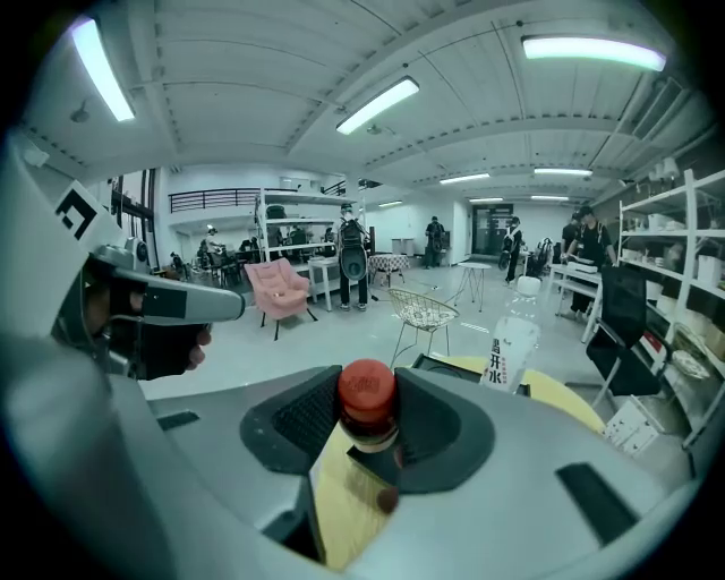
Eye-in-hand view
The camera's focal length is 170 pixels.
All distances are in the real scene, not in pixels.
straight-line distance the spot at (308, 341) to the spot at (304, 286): 73 cm
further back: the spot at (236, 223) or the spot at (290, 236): the spot at (236, 223)
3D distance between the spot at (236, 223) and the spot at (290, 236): 726 cm
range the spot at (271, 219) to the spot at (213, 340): 192 cm
